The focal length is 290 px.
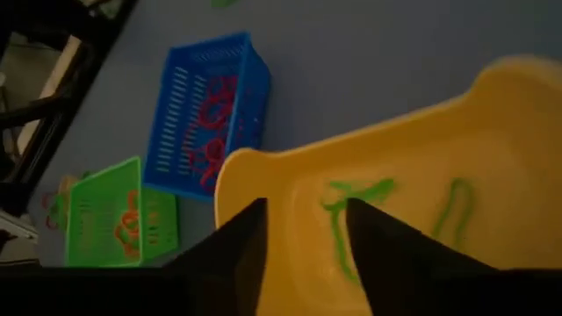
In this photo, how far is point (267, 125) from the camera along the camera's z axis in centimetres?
29.0

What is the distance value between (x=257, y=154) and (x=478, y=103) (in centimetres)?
14.0

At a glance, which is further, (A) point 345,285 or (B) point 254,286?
(A) point 345,285

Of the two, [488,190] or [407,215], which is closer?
[488,190]

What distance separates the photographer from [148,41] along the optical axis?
1.394 feet

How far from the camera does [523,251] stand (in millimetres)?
170

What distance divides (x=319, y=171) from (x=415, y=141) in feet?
0.258

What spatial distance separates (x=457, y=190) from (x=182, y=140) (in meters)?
0.267

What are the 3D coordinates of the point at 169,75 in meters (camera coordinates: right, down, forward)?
(-0.122, -0.090, 0.304)

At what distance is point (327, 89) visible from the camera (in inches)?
10.29

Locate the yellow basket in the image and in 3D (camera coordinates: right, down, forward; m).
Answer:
[492, 158], at (0.138, -0.001, 0.186)

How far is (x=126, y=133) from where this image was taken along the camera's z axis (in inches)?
16.58

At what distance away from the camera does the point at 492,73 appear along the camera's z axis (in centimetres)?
13.7

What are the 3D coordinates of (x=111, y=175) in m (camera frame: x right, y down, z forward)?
(-0.205, 0.020, 0.336)

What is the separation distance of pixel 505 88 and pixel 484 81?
0.010 meters

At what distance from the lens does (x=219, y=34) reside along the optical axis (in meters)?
0.348

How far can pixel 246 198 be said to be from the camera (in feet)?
0.719

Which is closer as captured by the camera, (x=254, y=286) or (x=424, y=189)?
(x=254, y=286)
